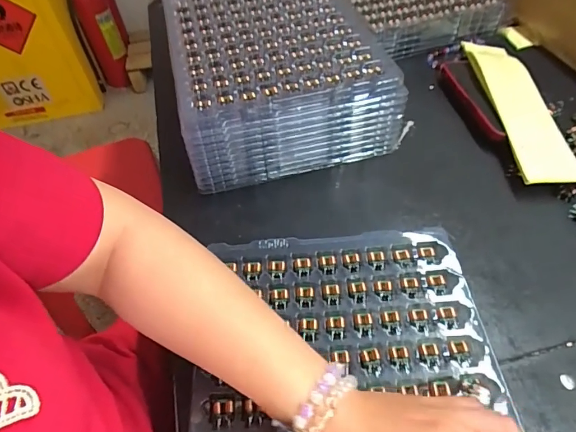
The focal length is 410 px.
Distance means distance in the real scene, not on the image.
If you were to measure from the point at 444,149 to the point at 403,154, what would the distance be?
0.05 m

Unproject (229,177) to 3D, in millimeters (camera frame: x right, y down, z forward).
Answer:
(-67, -44, 462)

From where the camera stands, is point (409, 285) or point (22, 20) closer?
point (409, 285)

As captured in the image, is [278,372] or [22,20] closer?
[278,372]

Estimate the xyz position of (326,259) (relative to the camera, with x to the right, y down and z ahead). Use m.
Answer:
(0.037, 0.042, 0.395)

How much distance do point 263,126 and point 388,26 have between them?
0.998 feet

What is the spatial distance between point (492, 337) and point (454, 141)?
0.26m

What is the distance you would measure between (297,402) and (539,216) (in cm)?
33.9

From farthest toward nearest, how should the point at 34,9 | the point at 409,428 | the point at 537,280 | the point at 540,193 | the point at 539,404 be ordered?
the point at 34,9, the point at 540,193, the point at 537,280, the point at 539,404, the point at 409,428

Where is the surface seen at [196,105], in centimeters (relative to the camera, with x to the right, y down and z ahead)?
(-9.4, -11.4, 41.9)

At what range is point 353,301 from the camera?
0.36 m

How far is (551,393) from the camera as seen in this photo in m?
0.32

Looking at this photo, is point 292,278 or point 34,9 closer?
point 292,278

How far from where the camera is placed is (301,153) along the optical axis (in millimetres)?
466

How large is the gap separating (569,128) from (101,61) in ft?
6.17

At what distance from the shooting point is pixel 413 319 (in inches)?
13.93

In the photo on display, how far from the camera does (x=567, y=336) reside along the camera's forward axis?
348mm

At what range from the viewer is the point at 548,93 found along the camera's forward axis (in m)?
0.55

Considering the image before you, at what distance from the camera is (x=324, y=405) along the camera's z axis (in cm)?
24.3

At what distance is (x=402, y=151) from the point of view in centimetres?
50.9

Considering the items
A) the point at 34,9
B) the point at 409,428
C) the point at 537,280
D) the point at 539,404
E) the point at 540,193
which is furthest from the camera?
the point at 34,9

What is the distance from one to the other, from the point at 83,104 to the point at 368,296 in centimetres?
172.5

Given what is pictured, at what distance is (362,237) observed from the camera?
401 millimetres
